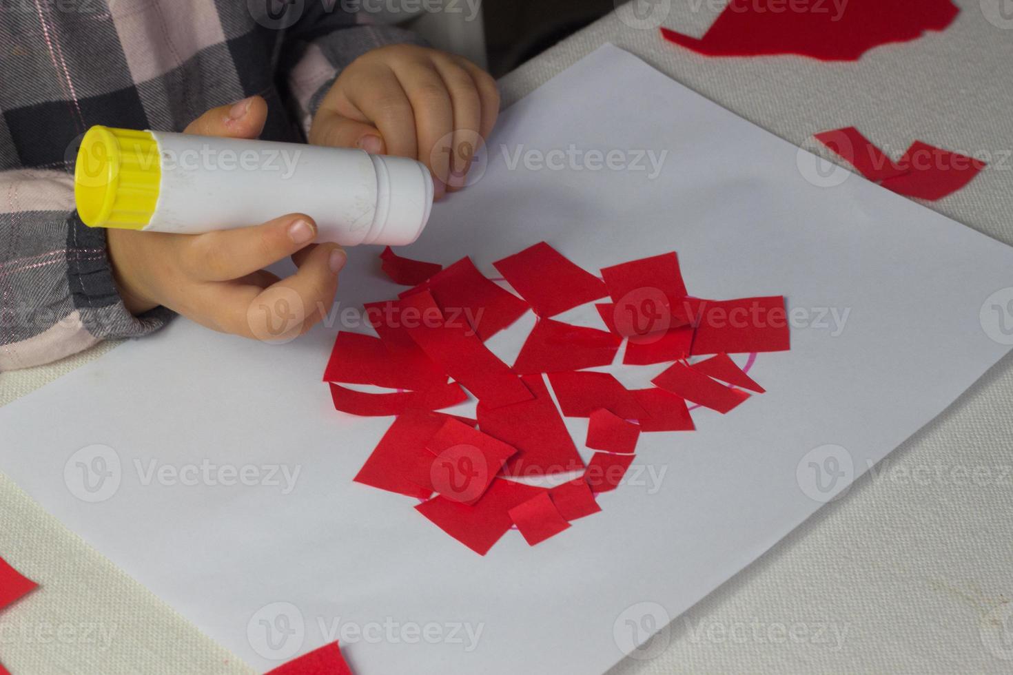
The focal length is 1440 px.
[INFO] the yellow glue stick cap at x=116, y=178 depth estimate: 0.41 m
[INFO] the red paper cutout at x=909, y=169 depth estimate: 0.57 m
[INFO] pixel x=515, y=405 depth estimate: 0.49 m
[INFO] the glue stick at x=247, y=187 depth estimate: 0.44 m
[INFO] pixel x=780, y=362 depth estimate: 0.49 m
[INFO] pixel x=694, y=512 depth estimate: 0.45 m
